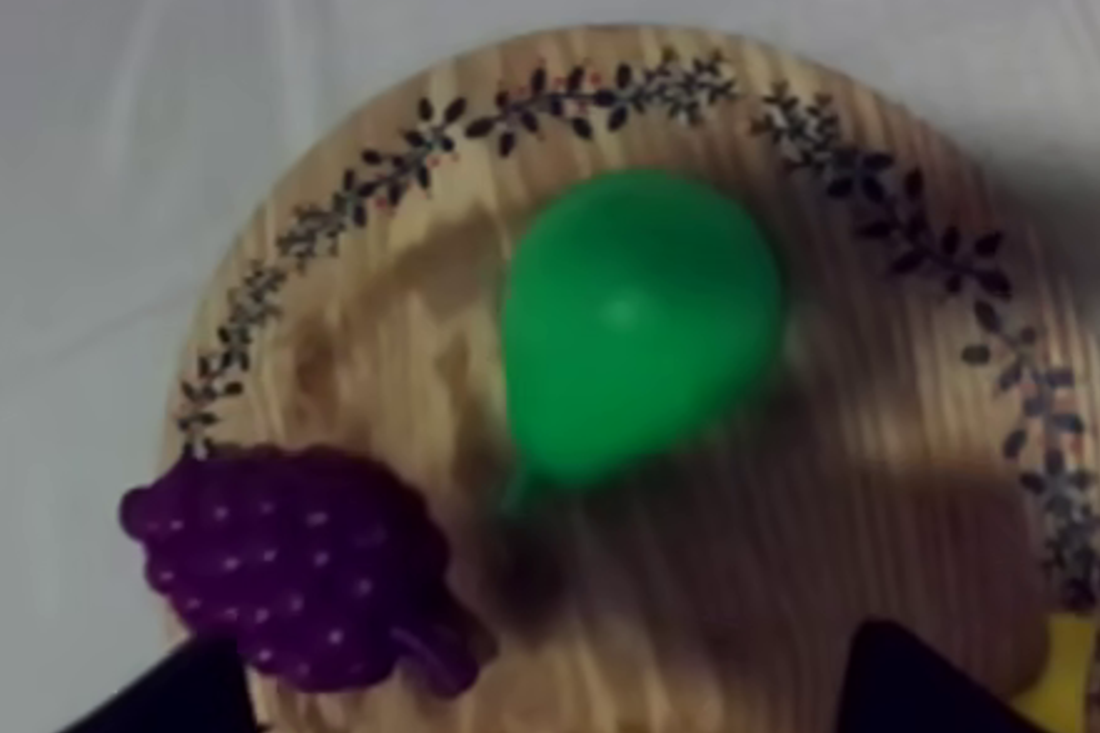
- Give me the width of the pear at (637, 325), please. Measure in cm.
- 6.3 centimetres
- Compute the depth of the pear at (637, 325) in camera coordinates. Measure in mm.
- 199 millimetres
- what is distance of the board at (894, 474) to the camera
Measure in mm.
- 230 millimetres
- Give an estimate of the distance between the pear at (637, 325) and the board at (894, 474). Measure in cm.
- 7.9 centimetres
